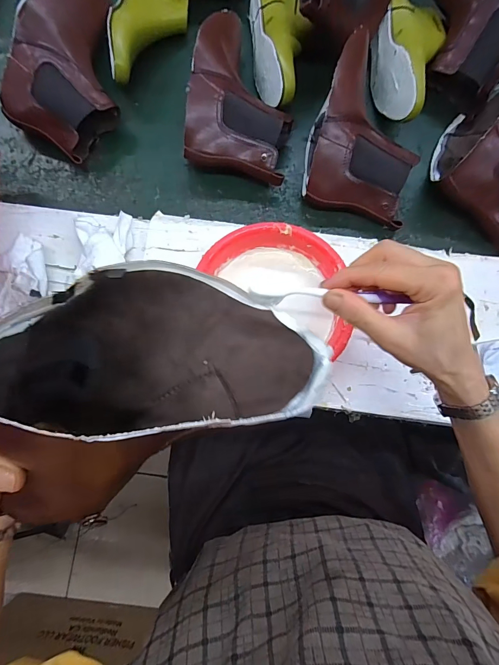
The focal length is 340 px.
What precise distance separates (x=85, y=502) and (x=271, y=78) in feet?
1.949

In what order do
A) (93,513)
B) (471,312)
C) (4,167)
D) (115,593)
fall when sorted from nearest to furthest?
(93,513)
(471,312)
(4,167)
(115,593)

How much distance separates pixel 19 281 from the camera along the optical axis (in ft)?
1.420

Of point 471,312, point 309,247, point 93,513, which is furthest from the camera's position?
point 471,312

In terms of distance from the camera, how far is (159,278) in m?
0.251

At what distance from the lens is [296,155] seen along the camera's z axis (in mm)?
555

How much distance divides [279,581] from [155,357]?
7.00 inches

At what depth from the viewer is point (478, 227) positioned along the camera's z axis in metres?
0.510

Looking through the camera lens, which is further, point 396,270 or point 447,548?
point 447,548

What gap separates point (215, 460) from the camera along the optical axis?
0.485 meters

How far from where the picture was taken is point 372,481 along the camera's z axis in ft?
1.509

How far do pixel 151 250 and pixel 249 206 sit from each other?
171 mm

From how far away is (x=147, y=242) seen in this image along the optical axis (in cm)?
48.1

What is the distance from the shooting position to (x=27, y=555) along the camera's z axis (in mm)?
1022

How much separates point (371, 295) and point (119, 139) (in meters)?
0.500

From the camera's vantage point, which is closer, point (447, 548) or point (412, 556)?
point (412, 556)

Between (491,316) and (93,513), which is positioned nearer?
(93,513)

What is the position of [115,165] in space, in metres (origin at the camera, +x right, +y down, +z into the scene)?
(-0.216, -0.270, 0.549)

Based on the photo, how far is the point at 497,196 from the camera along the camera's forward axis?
48.5 cm

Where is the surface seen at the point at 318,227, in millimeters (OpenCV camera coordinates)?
(106, -163, 526)

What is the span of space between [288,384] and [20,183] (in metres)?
0.563

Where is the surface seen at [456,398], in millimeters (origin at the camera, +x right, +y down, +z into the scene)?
(169, 54, 277)

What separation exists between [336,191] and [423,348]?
1.044 ft
